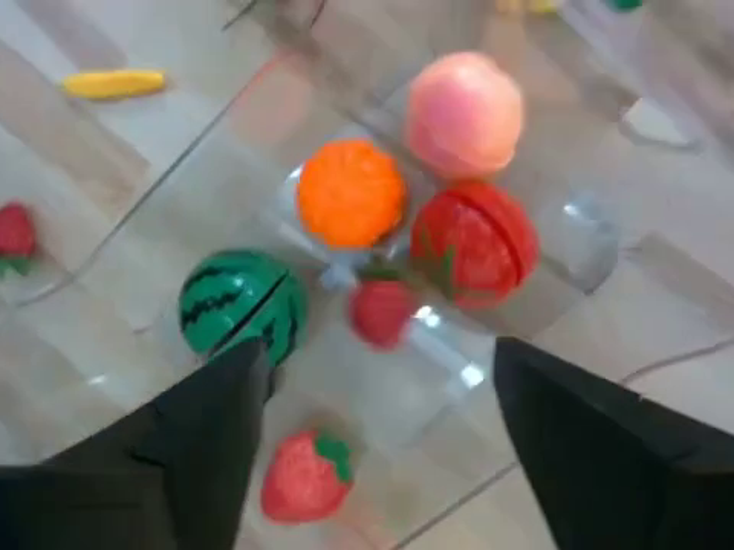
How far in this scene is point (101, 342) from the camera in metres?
0.299

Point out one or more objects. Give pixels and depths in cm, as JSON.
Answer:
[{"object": "small watermelon", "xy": [239, 306], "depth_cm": 21.7}]

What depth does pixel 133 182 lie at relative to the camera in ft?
0.942

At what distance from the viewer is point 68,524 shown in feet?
0.120

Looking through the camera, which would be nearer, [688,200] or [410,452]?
[688,200]

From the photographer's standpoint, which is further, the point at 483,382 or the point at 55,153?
the point at 55,153

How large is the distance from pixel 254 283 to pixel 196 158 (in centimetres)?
10.3

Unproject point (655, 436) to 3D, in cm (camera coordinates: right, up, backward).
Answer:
(3.7, -2.1, -6.6)

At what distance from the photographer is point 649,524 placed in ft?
0.213

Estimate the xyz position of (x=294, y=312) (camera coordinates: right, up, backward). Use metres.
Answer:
(-0.034, -0.018, -0.232)

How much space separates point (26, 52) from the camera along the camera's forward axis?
295mm

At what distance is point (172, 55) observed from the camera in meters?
0.277

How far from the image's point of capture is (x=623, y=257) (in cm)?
24.3

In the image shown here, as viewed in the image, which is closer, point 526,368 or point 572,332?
point 526,368

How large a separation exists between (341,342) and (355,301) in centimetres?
4.3

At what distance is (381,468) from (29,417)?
232 mm

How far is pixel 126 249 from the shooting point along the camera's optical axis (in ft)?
0.956

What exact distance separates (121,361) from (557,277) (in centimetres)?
25.4
